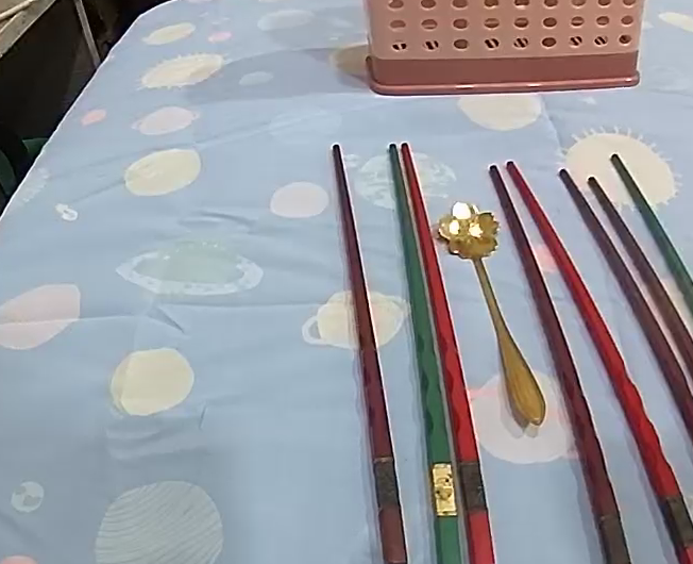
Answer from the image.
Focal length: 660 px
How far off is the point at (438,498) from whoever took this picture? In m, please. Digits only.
0.206
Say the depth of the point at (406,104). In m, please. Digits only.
0.397
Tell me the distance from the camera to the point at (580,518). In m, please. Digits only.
0.201
